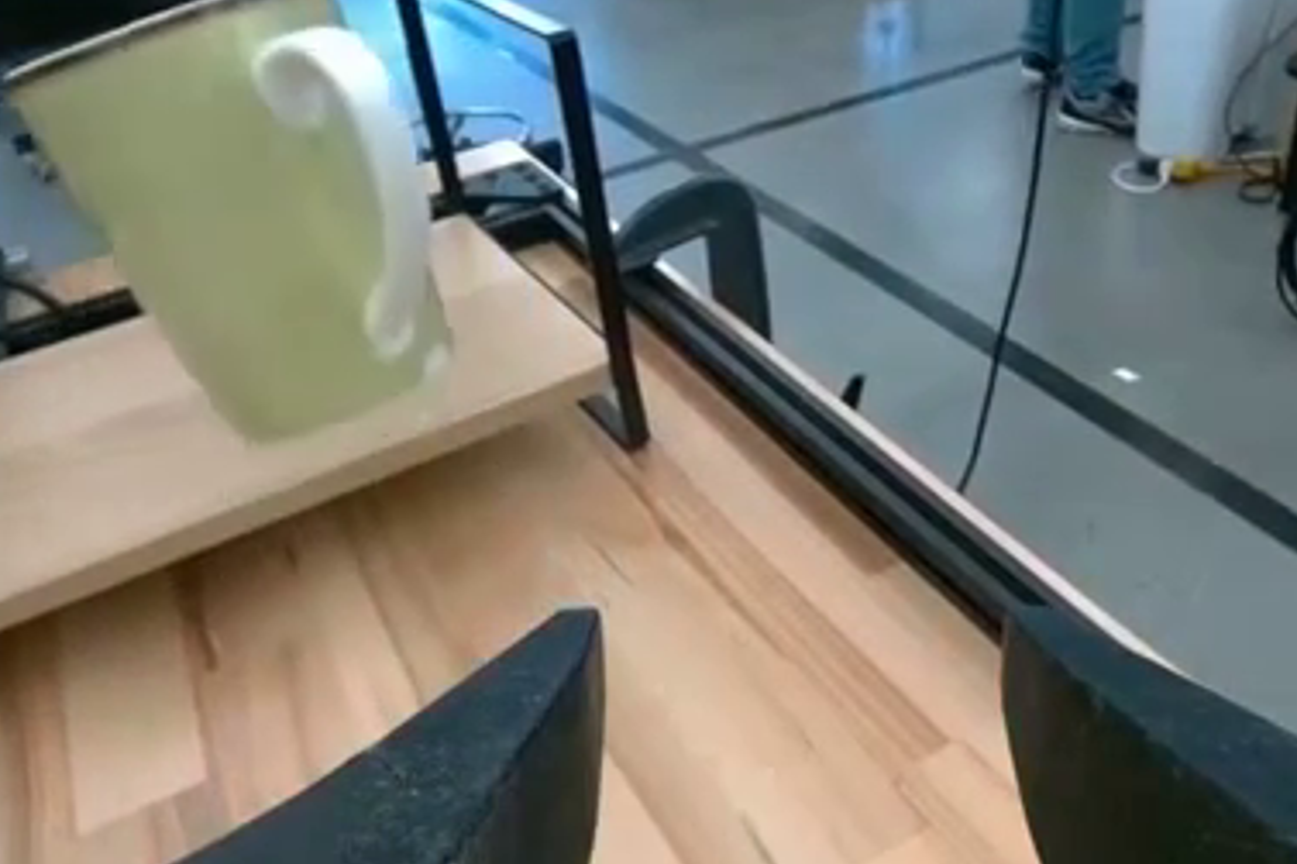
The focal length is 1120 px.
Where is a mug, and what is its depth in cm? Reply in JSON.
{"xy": [218, 125], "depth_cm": 29.0}
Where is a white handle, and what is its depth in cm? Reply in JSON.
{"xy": [318, 70], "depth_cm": 29.1}
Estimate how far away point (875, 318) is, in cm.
215.6
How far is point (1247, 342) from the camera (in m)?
1.977
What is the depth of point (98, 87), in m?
0.285
